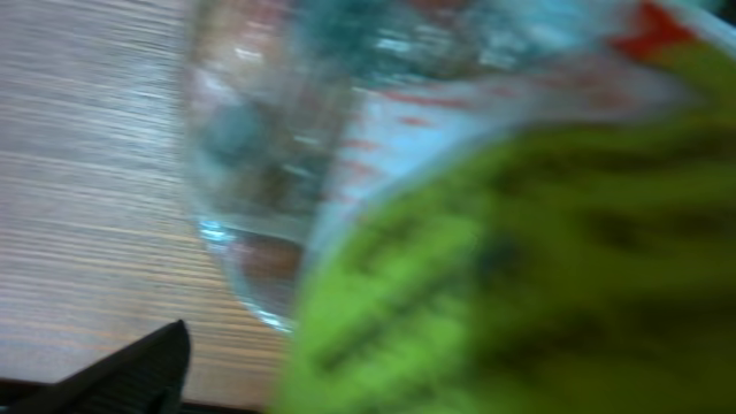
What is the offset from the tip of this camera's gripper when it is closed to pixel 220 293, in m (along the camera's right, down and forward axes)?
(-0.072, 0.009, 0.092)

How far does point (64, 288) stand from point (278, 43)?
188 mm

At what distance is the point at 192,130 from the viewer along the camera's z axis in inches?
4.66

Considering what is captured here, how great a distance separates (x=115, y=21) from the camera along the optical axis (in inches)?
3.79

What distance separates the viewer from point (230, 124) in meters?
0.115

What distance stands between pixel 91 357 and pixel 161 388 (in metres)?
0.240

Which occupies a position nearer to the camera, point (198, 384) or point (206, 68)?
point (206, 68)

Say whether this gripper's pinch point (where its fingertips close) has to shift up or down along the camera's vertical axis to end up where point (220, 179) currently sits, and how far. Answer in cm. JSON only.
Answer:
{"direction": "up", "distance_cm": 4.4}

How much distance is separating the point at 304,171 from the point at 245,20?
0.154 ft

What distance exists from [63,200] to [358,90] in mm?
129

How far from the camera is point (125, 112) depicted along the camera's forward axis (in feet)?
0.379

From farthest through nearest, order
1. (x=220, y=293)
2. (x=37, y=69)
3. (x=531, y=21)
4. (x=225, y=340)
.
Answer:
1. (x=225, y=340)
2. (x=220, y=293)
3. (x=37, y=69)
4. (x=531, y=21)

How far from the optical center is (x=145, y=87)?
10.9 cm

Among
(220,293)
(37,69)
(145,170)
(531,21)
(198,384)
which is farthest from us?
(198,384)

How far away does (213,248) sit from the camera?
160mm

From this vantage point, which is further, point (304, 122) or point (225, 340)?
point (225, 340)

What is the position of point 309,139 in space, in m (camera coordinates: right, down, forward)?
(-0.017, -0.020, 0.115)

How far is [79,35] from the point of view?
0.099 m

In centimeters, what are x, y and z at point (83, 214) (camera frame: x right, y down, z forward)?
(-11.5, 0.4, 15.1)

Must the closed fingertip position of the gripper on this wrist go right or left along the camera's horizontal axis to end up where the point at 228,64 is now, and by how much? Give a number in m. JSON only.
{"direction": "left", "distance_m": 0.037}

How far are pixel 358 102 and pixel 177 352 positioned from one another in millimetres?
79

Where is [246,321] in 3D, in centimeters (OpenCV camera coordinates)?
(-6.5, 6.3, 20.4)

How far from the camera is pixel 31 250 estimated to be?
17.2 cm

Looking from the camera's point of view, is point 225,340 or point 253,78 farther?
point 225,340

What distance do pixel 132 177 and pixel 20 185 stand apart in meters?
0.049

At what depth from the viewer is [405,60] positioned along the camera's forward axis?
9.5 cm

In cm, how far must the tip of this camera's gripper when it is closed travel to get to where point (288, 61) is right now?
7.7
